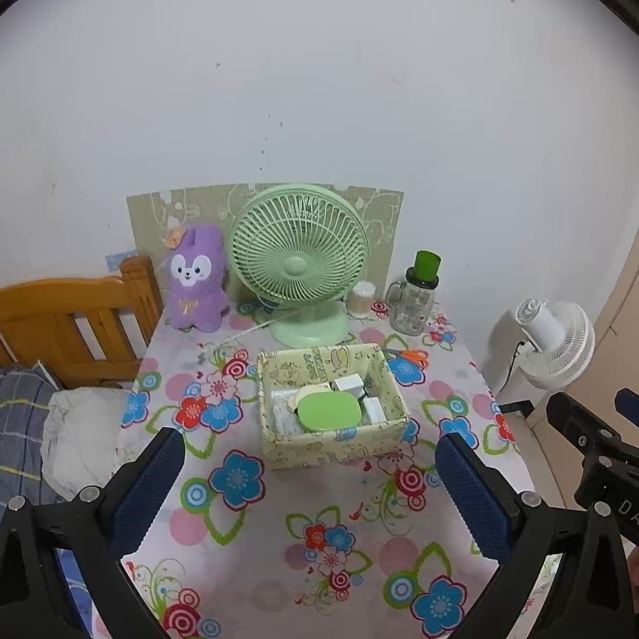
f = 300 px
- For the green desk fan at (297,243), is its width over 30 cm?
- no
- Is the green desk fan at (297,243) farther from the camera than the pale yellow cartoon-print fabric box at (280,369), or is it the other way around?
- the pale yellow cartoon-print fabric box
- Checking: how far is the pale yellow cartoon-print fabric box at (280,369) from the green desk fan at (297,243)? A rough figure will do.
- approximately 20 cm
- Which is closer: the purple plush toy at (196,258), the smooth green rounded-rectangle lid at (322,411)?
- the smooth green rounded-rectangle lid
